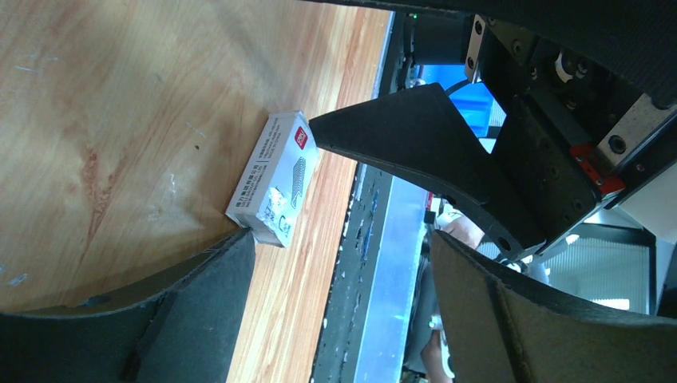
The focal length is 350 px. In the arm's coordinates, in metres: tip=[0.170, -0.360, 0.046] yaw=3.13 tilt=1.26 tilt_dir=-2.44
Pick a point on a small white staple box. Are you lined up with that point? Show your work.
Small white staple box: at (264, 207)
Where the gripper would land if it went straight down: (290, 227)
Gap right in the image ≈ -0.019 m
Gap up in the image ≈ 0.014 m
Image right, in the arm's axes = (cos(yaw), sin(yaw)) = (cos(3.13), sin(3.13)) = (-1.000, 0.012)
Image up, in the arm's axes = (-sin(yaw), cos(yaw)) = (-0.012, -1.000)
Move = gap right × image right + gap up × image up = -0.019 × (-1.000, 0.012) + 0.014 × (-0.012, -1.000) = (0.019, -0.014) m
Goal = tip + move = (0.170, -0.360) + (0.019, -0.014) = (0.189, -0.374) m
Length of the move = √(0.019² + (-0.014)²) = 0.024 m
Lined up (within 0.02 m)? 0.024 ≥ 0.02, so no
